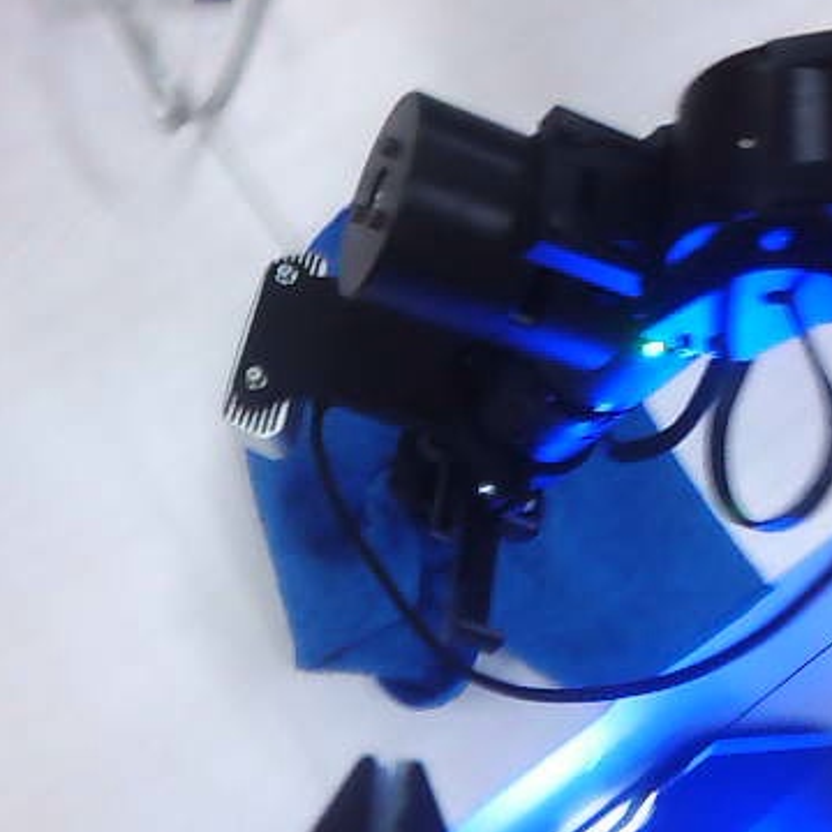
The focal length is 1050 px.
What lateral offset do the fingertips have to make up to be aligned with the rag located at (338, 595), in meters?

Should be 0.053 m to the left.

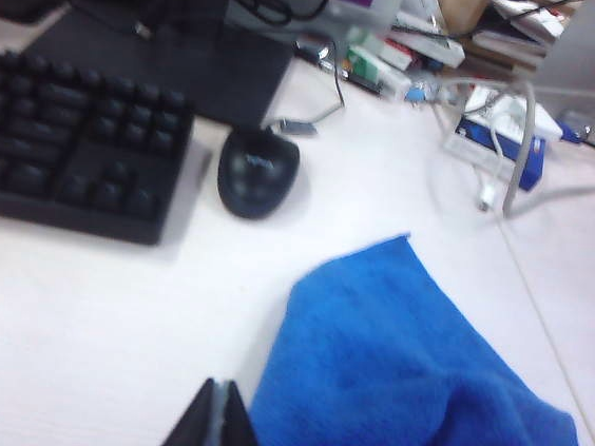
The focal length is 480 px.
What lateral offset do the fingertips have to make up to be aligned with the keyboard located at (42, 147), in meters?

Should be 0.133 m to the left.

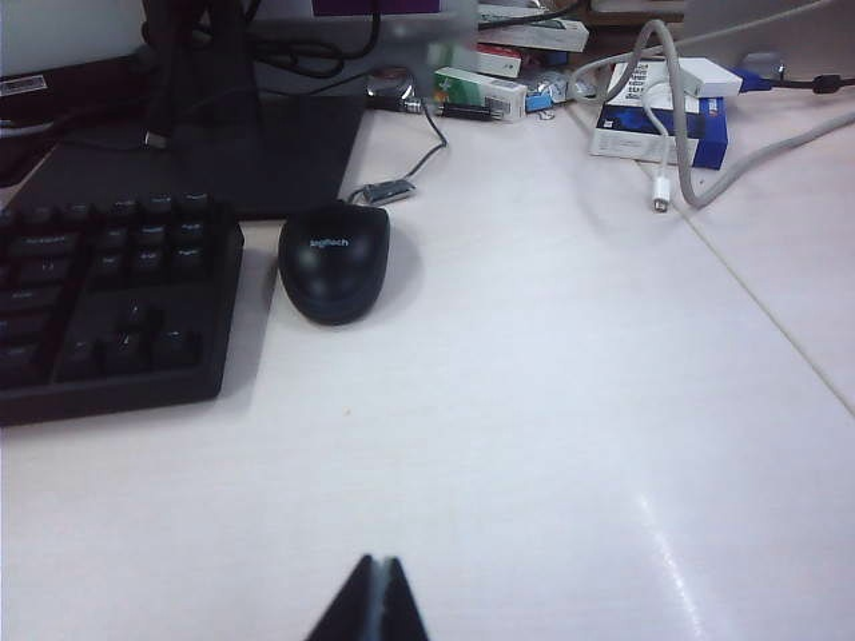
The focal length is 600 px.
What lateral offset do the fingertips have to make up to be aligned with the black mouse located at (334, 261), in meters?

Should be 0.048 m to the left.

